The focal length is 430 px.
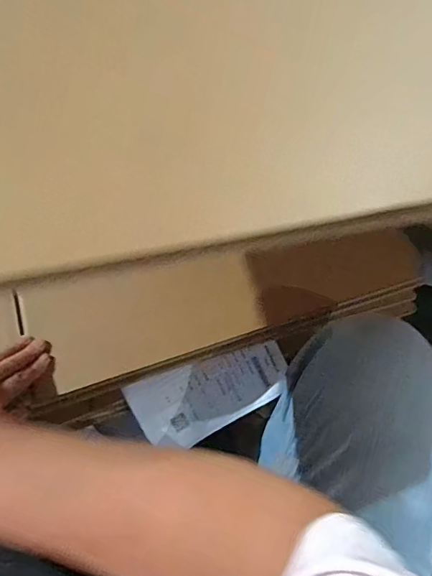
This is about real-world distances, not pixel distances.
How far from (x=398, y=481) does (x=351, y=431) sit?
0.178ft

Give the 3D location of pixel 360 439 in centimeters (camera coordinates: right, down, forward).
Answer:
(13.1, 13.7, 38.7)

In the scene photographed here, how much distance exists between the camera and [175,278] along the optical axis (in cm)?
57.7

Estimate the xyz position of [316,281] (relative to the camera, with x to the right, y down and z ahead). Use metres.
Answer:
(0.196, -0.013, 0.827)

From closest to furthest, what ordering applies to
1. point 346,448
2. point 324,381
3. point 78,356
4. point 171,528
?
point 171,528
point 346,448
point 324,381
point 78,356

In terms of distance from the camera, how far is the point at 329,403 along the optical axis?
0.42 metres

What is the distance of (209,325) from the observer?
23.98 inches

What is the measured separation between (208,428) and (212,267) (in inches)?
8.49

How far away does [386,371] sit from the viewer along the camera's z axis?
0.40 metres

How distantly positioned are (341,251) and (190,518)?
2.189ft

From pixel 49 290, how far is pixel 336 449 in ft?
1.14

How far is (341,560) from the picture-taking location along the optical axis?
0.21m

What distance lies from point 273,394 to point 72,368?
10.35 inches

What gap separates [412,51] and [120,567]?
7.159 feet

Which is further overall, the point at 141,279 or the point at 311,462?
the point at 141,279

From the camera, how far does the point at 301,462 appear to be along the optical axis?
16.44 inches

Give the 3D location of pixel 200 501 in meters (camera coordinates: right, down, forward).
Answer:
(-0.008, 0.111, 0.222)

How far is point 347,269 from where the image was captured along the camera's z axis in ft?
2.68

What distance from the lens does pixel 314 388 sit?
442mm

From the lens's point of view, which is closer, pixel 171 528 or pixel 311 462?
pixel 171 528

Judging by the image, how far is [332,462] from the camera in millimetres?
396

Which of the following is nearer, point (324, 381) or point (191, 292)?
point (324, 381)

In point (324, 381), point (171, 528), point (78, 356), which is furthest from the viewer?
point (78, 356)
